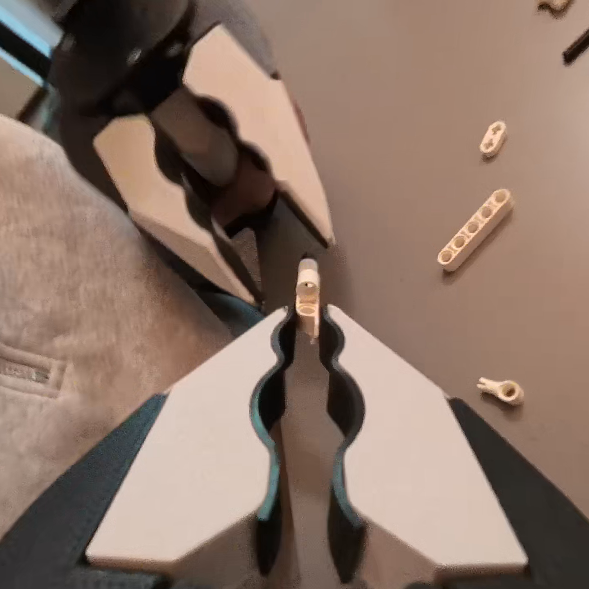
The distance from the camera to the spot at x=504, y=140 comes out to 21.4 centimetres.
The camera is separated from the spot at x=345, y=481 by 7.2 centimetres.
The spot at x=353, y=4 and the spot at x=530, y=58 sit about 15.6 centimetres from each other.
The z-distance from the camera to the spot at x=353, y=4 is 33.3 centimetres.
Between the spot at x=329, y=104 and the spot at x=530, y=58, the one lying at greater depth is the spot at x=329, y=104.
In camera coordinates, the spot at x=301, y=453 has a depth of 21.2 centimetres.
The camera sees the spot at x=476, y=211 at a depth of 20.8 centimetres.
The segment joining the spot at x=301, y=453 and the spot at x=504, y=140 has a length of 17.4 centimetres.
